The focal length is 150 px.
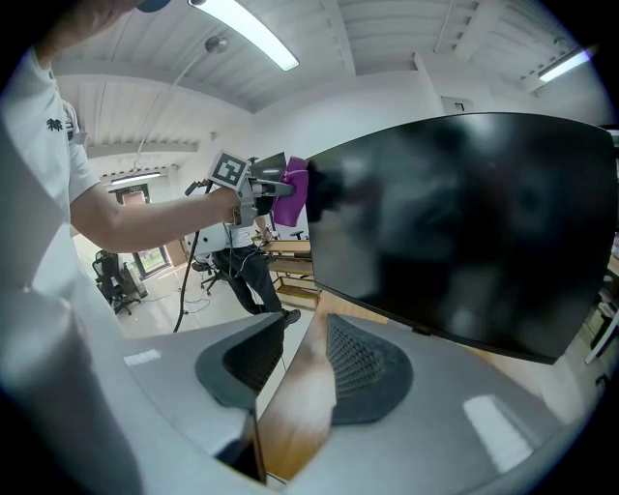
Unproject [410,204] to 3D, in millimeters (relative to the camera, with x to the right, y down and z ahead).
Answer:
(138, -57, 172)

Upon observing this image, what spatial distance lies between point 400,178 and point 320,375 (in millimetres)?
366

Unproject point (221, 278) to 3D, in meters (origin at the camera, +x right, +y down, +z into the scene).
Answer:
(-1.266, 0.464, 1.902)

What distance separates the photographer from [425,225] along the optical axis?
0.165 metres

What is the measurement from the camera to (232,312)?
1370mm

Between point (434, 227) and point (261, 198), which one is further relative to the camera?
point (261, 198)

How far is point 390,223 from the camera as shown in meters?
0.204

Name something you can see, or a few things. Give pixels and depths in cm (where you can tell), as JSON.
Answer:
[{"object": "cloth", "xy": [288, 212], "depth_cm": 35.3}, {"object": "dark screen", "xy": [463, 222]}]

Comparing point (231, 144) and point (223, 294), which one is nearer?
point (223, 294)

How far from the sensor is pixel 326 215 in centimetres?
29.9

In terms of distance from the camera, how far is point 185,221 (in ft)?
0.790

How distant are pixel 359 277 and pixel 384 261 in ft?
0.228

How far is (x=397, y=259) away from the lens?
0.209 metres

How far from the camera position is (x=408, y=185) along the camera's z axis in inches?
6.50

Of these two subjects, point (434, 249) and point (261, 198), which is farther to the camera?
point (261, 198)

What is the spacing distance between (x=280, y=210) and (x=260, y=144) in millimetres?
2185

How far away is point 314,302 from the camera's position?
1320 millimetres

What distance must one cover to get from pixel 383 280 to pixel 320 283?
0.604 feet
